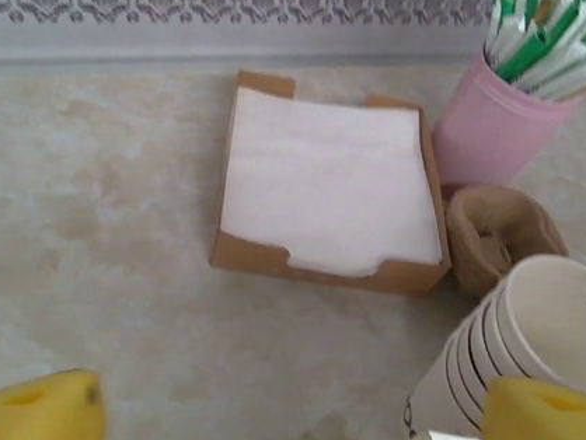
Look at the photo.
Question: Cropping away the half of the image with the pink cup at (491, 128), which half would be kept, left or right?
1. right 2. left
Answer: 2. left

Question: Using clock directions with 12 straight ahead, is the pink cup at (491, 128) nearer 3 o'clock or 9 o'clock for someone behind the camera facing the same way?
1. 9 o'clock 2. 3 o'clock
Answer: 2. 3 o'clock

